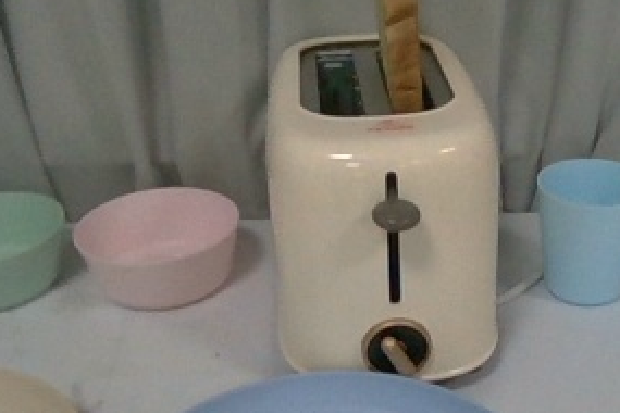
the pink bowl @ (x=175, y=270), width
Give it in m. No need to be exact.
It's about 0.11 m across.
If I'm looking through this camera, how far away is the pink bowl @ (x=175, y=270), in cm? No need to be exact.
59 cm or so.
